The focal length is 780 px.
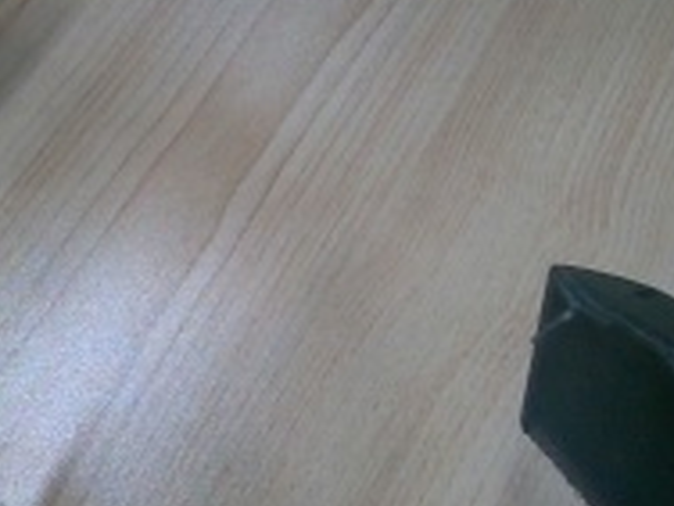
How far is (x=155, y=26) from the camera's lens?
0.18 metres

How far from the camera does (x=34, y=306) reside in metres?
0.14

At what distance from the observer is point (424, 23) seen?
0.19m

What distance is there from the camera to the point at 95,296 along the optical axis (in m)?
0.15

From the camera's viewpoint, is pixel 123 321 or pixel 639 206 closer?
pixel 123 321

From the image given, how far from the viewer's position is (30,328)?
5.59 inches

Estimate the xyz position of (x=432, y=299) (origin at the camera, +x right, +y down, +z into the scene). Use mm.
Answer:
(18, 9, 159)

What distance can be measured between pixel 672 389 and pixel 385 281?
7.9 centimetres

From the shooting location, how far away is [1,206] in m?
0.15

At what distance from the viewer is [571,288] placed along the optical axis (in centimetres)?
10.0

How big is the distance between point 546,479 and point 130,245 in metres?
0.09

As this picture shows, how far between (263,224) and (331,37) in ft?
0.17

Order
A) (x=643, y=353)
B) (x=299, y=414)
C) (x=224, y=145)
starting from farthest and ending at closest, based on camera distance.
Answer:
(x=224, y=145), (x=299, y=414), (x=643, y=353)

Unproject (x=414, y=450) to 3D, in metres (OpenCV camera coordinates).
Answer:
(0.014, 0.036, 0.146)

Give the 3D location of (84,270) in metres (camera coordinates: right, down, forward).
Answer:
(-0.050, 0.003, 0.149)

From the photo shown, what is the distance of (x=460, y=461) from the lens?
0.15 metres

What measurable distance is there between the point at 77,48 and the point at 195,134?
0.04 metres

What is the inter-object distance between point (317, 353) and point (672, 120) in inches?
3.79

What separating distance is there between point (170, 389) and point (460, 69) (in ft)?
0.32

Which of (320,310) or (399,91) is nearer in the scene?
(320,310)

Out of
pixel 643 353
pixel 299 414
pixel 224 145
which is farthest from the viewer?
pixel 224 145

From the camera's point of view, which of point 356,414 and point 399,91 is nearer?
point 356,414

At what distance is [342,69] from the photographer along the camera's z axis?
0.18 m
